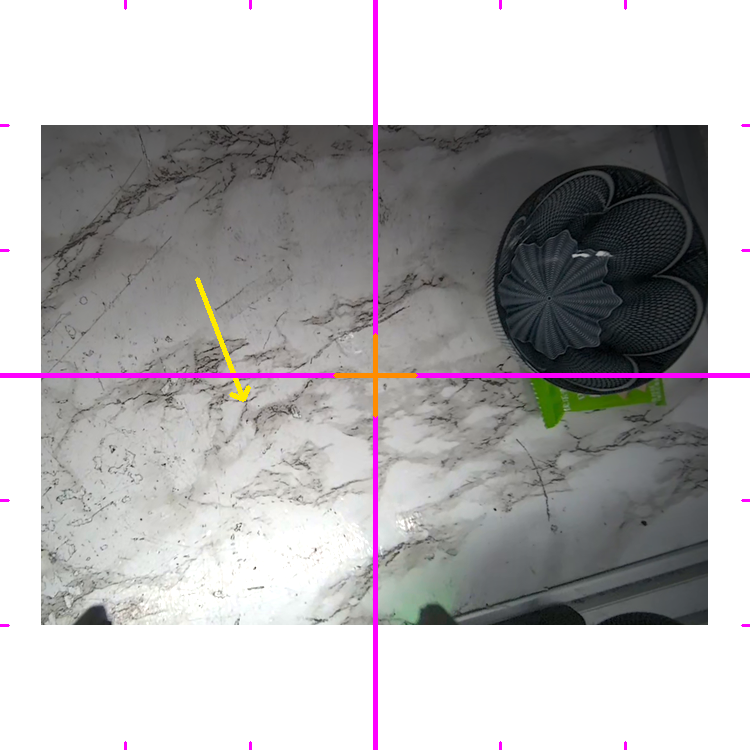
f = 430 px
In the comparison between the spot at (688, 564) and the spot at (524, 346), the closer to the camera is the spot at (524, 346).
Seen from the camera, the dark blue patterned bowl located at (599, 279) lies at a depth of 0.320m.
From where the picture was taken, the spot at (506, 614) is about 0.325m away.
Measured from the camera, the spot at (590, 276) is 0.320m away.
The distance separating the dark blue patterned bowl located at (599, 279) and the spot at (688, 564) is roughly 0.193m.
